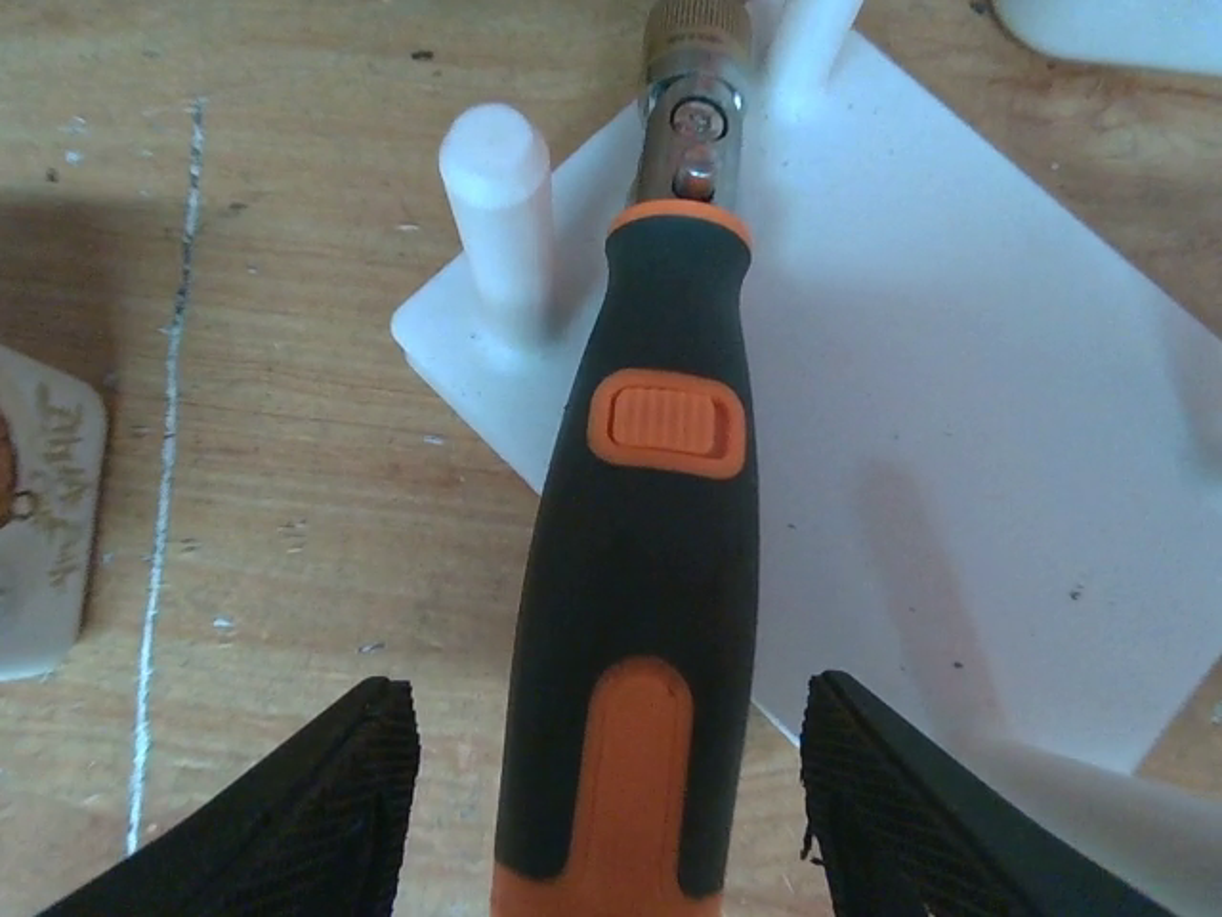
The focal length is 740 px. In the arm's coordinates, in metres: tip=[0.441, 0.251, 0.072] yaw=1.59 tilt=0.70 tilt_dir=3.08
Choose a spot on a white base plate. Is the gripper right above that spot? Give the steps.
White base plate: at (58, 415)
Where the gripper would land: (611, 709)
Offset right in the picture ≈ -0.099 m
Offset up in the picture ≈ 0.048 m
Picture right, in the arm's axes = (cos(yaw), sin(yaw)) = (cos(1.59), sin(1.59)) = (-0.019, 1.000)
Picture up, in the arm's axes = (-sin(yaw), cos(yaw)) = (-1.000, -0.019)
Move = offset right · picture right + offset up · picture up = -0.099 · (-0.019, 1.000) + 0.048 · (-1.000, -0.019) = (-0.046, -0.100) m
Goal = tip + move = (0.441, 0.251) + (-0.046, -0.100) = (0.395, 0.151) m
Distance to move = √((-0.046)² + (-0.100)²) = 0.110 m
Lined up (within 0.02 m)? 0.110 ≥ 0.02, so no
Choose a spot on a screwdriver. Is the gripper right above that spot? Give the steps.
Screwdriver: at (634, 644)
Where the gripper would land: (611, 709)
Offset right in the picture ≈ 0.003 m
Offset up in the picture ≈ 0.008 m
Picture right, in the arm's axes = (cos(yaw), sin(yaw)) = (cos(1.59), sin(1.59)) = (-0.019, 1.000)
Picture up, in the arm's axes = (-sin(yaw), cos(yaw)) = (-1.000, -0.019)
Move = offset right · picture right + offset up · picture up = 0.003 · (-0.019, 1.000) + 0.008 · (-1.000, -0.019) = (-0.008, 0.003) m
Goal = tip + move = (0.441, 0.251) + (-0.008, 0.003) = (0.433, 0.254) m
Distance to move = √((-0.008)² + 0.003²) = 0.009 m
Lined up (within 0.02 m)? 0.009 < 0.02, so yes
